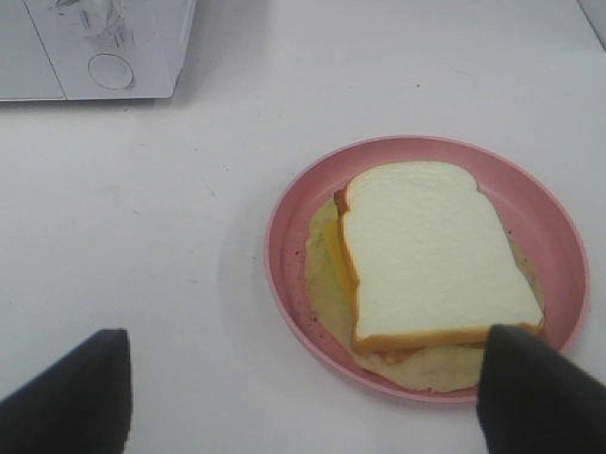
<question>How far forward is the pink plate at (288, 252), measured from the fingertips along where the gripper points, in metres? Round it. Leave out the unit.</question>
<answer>0.28</answer>
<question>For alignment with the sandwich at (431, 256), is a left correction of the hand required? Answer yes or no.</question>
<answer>No.</answer>
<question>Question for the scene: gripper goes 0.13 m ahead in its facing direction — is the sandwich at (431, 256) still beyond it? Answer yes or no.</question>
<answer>Yes.</answer>
